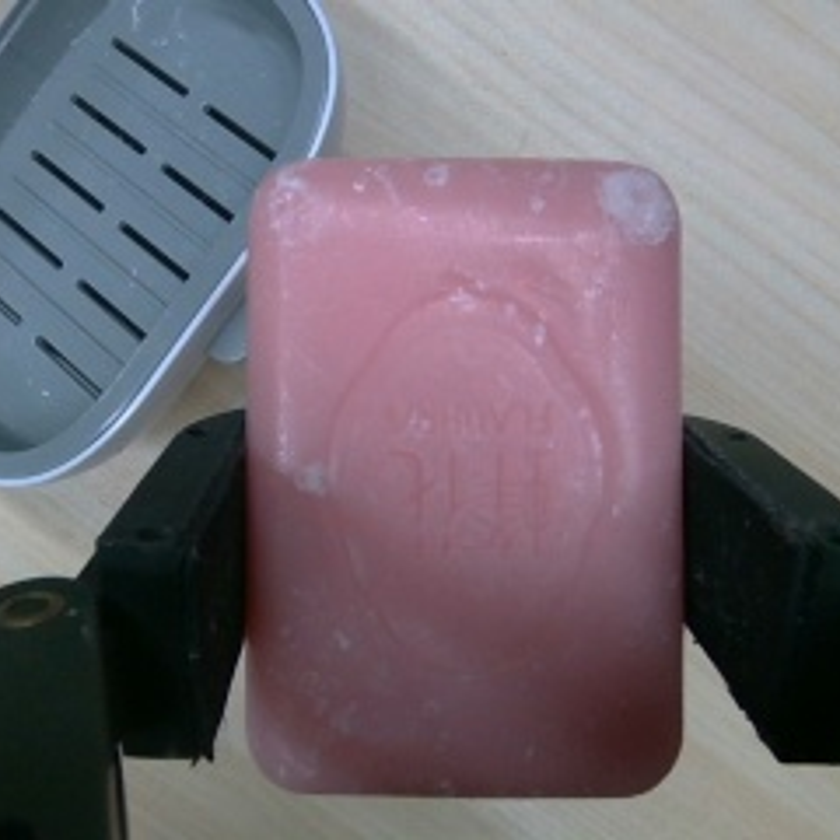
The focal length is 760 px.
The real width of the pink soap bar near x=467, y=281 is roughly 1.9in.
